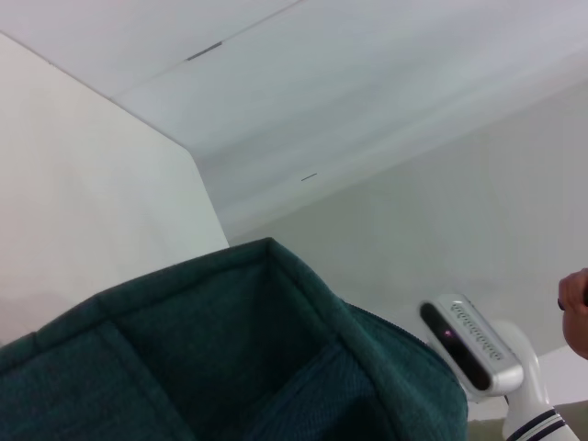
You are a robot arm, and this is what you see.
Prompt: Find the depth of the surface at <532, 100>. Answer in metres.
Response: 1.51 m.

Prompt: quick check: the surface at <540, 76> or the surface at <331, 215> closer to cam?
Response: The surface at <540, 76>.

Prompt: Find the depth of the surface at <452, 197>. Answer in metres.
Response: 1.58 m.

